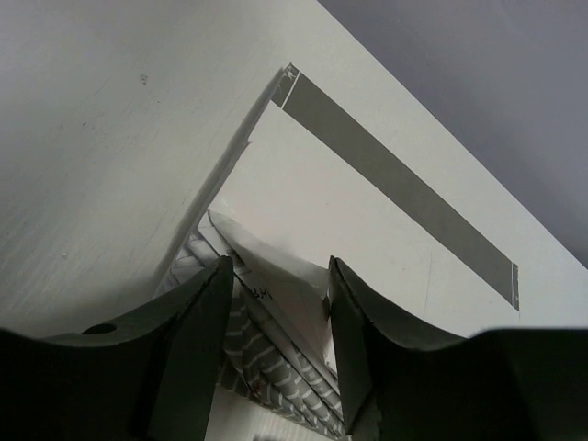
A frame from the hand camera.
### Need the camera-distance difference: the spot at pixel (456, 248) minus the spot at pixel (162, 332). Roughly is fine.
200 mm.

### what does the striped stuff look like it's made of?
It looks like thin, folded fabric or paper, but I can't tell which.

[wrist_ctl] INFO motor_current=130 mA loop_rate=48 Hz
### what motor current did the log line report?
The log reports a motor current of 130 mA.

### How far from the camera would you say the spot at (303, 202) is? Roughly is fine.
200 mm.

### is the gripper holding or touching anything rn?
The dark fingers are at the edge of a white flat item with a grey band, and seem to be touching it.

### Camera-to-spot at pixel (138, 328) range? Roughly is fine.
75 mm.

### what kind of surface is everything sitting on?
It's a pale, mostly plain surface with a few small dark marks.

